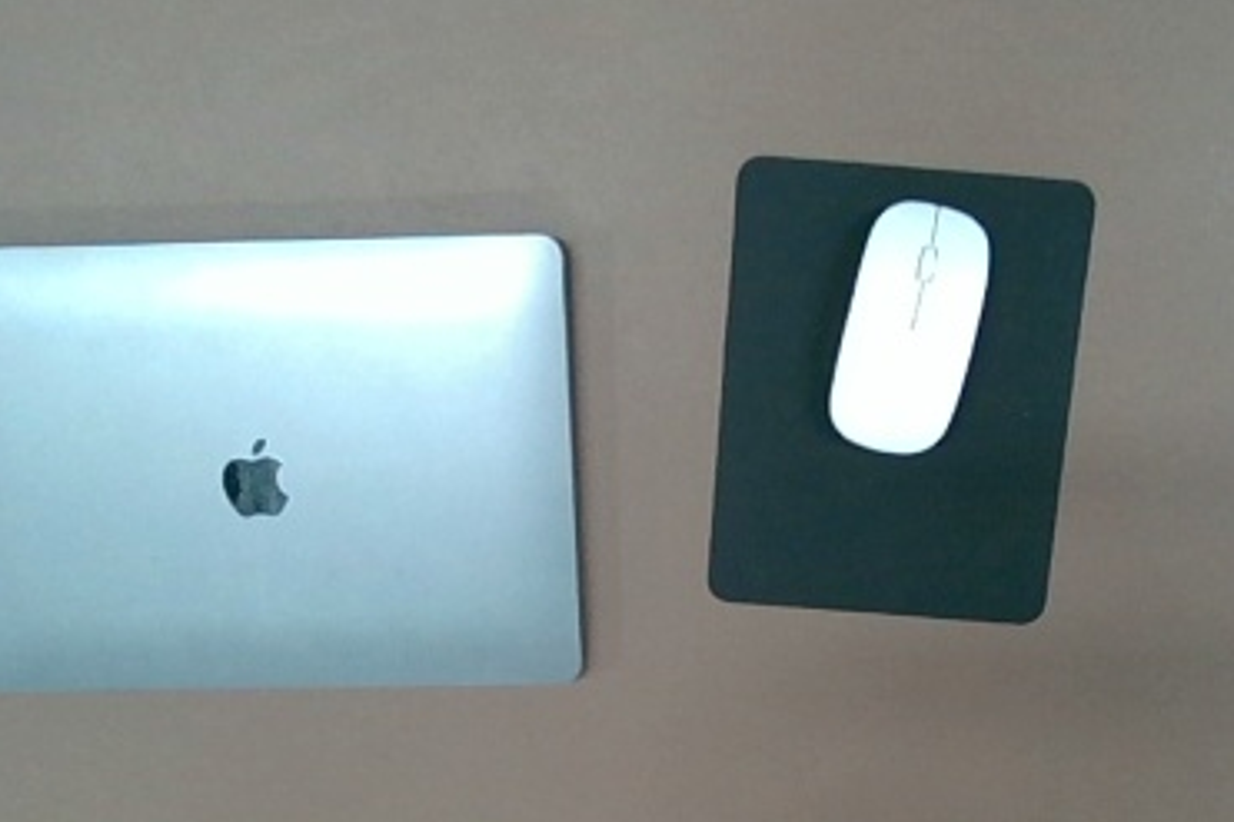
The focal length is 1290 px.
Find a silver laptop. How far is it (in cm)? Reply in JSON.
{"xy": [237, 460], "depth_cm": 60.7}
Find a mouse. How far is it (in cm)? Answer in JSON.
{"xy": [916, 307], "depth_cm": 57.4}
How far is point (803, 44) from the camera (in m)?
0.576
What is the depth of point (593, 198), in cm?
59.0
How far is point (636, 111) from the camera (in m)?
0.583
